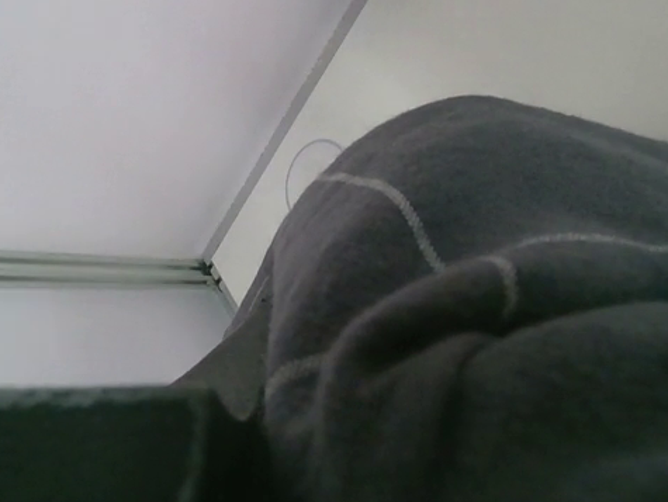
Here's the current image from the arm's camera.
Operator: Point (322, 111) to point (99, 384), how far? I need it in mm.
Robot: approx. 391 mm
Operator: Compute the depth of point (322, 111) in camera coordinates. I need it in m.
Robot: approx. 0.632 m
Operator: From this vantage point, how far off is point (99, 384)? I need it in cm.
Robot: approx. 57.8 cm
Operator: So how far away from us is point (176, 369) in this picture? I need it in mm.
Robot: approx. 655 mm
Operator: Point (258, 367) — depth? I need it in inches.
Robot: approx. 3.4 in
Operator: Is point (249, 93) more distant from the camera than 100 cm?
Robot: no
